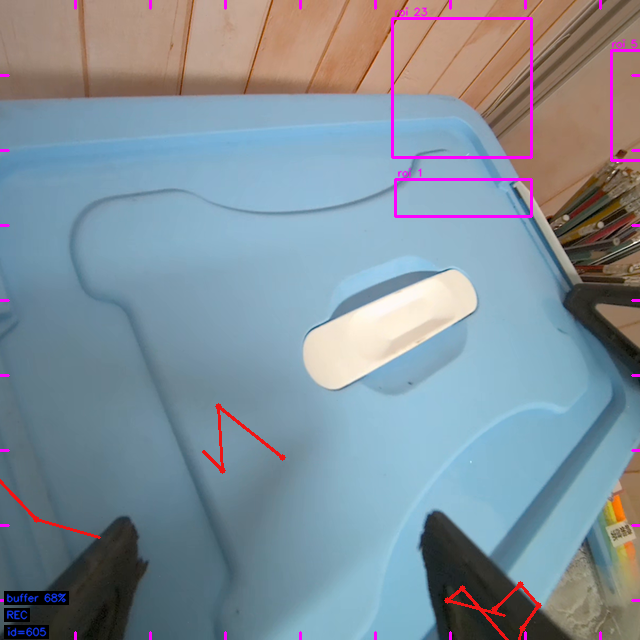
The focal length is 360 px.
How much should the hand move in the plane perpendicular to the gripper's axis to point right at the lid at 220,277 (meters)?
0.020 m left, 0.045 m up.
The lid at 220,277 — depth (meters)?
0.132 m.
